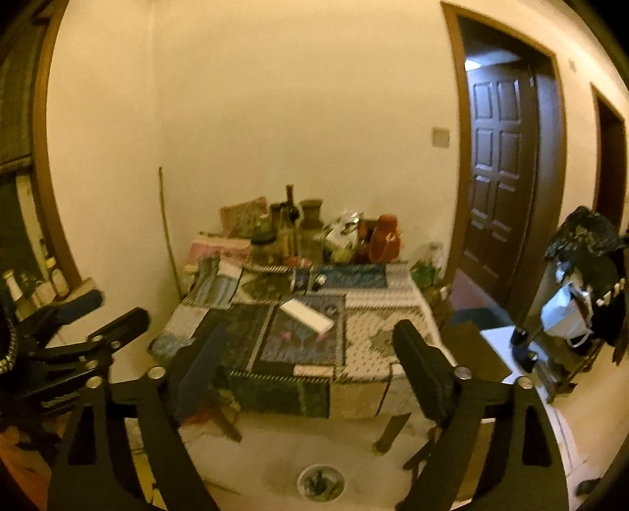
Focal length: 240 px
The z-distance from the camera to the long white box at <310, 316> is 25 in.
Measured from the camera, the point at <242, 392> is 21 in away.
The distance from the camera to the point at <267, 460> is 32 in.
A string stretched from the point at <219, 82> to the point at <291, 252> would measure 34 in.
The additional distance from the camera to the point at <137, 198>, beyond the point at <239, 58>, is 7 in.
